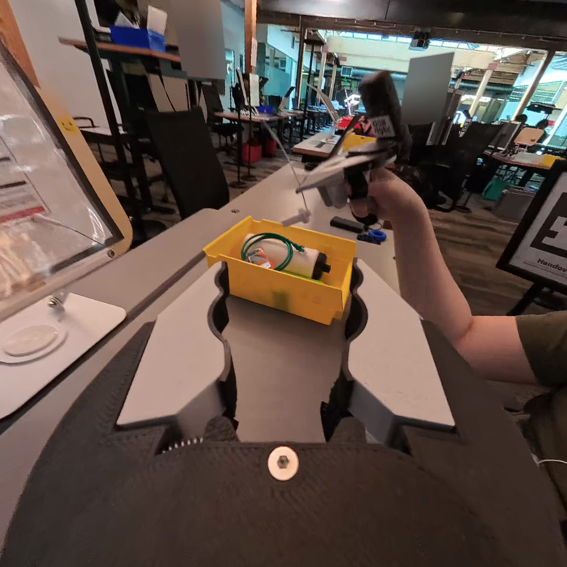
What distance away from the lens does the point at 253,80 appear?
313.7 centimetres

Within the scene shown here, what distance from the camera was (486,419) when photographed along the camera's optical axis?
2.33 inches

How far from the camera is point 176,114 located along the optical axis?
1.02 m

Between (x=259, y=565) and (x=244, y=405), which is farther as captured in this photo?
(x=244, y=405)

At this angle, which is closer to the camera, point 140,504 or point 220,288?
point 140,504

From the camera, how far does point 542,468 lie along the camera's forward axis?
330mm

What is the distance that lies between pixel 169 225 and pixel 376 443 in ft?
8.62

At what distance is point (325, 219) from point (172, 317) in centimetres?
104.2

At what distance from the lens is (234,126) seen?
436.2cm

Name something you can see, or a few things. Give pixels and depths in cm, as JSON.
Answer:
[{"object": "yellow bin", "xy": [283, 297], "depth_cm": 51.1}, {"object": "white cylinder", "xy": [281, 256], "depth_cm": 61.0}, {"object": "marker board", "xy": [566, 236], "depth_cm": 64.6}]

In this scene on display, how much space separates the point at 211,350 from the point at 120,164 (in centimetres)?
224.9

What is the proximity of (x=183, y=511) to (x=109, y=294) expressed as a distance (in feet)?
1.93

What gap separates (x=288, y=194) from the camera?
1.30 m

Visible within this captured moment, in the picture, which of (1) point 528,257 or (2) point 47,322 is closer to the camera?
(2) point 47,322

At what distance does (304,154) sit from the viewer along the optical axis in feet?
6.49

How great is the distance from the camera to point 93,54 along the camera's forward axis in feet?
4.78

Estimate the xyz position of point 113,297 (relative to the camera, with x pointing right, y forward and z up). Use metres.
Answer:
(-0.337, 0.525, -0.028)

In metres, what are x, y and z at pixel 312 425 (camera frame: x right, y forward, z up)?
(0.041, 0.356, -0.196)
